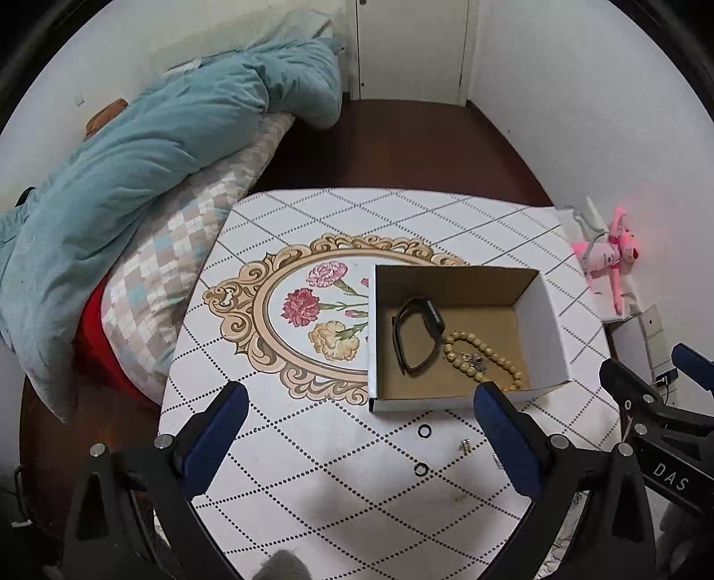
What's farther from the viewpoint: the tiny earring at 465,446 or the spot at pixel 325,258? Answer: the spot at pixel 325,258
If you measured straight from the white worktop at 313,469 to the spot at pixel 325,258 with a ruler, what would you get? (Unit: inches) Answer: ~9.6 in
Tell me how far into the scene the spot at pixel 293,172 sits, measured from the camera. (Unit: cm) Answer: ~118.4 cm
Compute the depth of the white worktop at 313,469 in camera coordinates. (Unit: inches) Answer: ~8.7 in
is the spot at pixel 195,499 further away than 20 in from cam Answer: no
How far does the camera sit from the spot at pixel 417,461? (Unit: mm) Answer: ~221 mm
